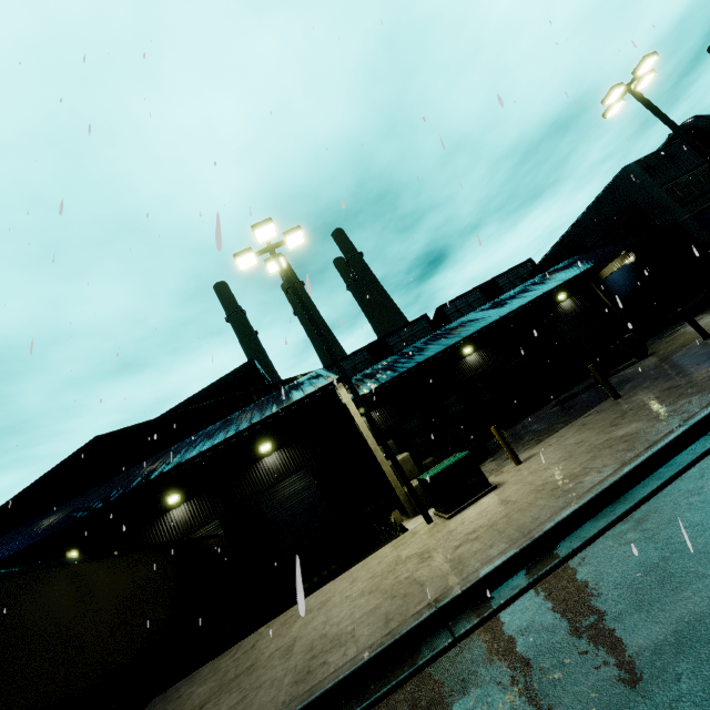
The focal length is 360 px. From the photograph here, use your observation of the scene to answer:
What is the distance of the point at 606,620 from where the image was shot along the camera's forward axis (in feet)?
11.0

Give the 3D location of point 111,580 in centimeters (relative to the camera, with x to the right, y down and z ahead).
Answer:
(-638, 592, 930)

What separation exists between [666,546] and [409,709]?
3.25m

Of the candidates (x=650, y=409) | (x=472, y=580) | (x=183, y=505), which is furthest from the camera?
(x=183, y=505)

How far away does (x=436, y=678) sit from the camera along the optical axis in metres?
3.96

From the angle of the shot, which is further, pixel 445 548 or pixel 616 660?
pixel 445 548

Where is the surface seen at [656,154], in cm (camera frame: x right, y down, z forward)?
(2088, -1388, 2461)

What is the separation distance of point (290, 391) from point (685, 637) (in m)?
15.3

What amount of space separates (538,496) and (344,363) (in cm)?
2387

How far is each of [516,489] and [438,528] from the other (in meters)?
2.03

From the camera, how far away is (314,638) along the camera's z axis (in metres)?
6.34

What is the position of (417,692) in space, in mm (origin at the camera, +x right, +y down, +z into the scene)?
(691, 3723, 3912)

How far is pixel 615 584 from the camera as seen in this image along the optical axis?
12.3ft

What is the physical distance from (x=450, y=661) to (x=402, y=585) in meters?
2.35

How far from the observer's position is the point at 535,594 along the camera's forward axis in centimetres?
438

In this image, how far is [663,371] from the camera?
10.5 meters

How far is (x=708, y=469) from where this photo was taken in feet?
15.7

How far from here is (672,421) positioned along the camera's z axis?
251 inches

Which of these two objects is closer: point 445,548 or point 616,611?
point 616,611

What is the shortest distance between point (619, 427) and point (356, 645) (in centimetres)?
687

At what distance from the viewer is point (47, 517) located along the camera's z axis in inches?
628

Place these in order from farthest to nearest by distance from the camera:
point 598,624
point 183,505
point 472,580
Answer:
point 183,505 > point 472,580 > point 598,624

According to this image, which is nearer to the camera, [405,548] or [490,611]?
[490,611]
